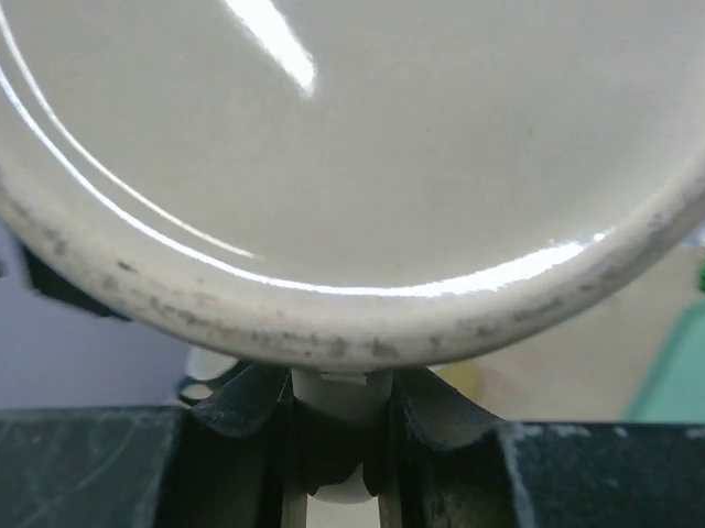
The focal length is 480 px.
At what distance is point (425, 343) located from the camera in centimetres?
6.4

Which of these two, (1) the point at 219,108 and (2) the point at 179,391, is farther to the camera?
(2) the point at 179,391

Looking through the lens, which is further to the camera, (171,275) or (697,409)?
(697,409)

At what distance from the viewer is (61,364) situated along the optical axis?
66.8cm

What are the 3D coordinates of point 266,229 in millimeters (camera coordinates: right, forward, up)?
(-13, 70, 5)

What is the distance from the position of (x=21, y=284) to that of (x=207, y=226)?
0.673 m

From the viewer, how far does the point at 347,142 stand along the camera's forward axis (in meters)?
0.072

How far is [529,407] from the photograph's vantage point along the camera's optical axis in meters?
0.492

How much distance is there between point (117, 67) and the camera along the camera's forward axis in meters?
0.073

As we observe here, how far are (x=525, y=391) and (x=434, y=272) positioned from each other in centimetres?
48.9

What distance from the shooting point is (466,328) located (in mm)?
64

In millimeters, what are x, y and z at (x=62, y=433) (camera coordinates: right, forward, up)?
(-21, 34, -12)

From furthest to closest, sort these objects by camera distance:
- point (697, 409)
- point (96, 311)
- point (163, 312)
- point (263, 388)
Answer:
point (697, 409) > point (96, 311) > point (263, 388) > point (163, 312)

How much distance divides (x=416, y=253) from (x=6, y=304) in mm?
701

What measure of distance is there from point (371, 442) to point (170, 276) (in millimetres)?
54

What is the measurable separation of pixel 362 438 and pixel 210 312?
0.047 metres

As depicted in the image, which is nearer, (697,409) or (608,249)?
(608,249)

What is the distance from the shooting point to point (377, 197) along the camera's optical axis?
0.071 metres

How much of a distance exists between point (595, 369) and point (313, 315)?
0.510m

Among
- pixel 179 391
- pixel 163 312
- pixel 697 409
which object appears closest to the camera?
pixel 163 312

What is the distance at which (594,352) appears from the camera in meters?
0.507

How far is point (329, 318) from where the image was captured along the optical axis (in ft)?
0.209

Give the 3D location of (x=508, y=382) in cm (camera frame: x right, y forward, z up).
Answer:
(17.0, 52.2, -13.0)
